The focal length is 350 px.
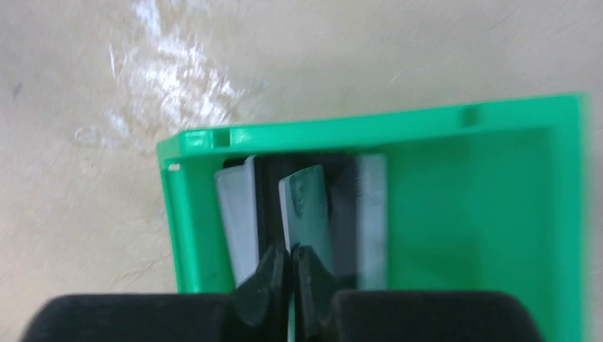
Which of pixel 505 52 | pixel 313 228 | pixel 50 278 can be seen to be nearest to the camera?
pixel 313 228

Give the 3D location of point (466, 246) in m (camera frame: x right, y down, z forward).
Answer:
(0.093, 0.042, 0.196)

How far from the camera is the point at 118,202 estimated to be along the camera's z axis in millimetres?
228

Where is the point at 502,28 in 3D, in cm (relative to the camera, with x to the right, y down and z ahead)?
(10.6, -7.5, 18.6)

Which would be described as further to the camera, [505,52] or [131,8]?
[131,8]

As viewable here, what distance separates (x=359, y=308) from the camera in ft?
0.11

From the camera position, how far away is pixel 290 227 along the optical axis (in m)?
0.14

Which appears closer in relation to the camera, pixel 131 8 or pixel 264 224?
pixel 264 224

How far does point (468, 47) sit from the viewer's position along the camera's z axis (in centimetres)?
18.9

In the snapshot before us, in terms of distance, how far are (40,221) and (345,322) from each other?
279 mm

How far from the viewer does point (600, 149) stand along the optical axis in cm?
18.3

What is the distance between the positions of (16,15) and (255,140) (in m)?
0.21

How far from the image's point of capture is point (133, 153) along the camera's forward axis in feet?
0.73

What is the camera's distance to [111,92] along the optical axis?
22.2 cm

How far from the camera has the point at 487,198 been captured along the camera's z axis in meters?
0.19

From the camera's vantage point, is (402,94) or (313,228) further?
(402,94)

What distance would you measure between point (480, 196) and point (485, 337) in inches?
7.10

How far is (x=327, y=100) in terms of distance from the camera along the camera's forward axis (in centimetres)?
20.2

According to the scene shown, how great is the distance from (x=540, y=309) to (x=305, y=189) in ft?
0.35

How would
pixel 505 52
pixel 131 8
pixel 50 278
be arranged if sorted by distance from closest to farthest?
1. pixel 505 52
2. pixel 131 8
3. pixel 50 278

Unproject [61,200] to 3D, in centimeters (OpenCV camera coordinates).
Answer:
(-16.4, 2.0, 23.4)

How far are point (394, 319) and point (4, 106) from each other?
30.0cm

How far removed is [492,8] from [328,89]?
0.313ft
